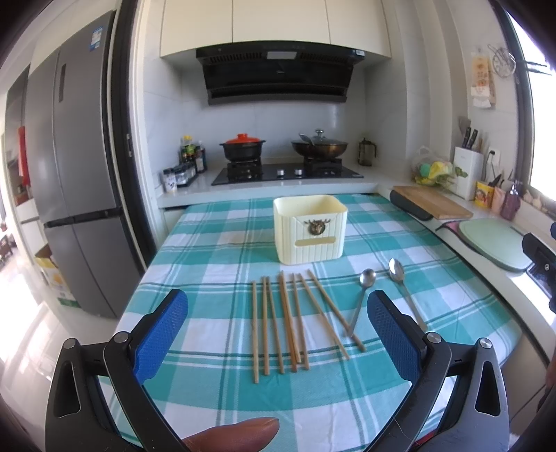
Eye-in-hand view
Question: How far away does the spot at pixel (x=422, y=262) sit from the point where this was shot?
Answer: Roughly 46.7 cm.

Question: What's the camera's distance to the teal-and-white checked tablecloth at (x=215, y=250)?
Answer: Roughly 57.3 cm.

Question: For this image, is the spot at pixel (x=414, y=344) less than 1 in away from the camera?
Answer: Nope.

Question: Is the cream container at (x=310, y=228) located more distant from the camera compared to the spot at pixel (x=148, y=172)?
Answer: Nope.

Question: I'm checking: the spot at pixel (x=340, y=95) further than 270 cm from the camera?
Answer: Nope.

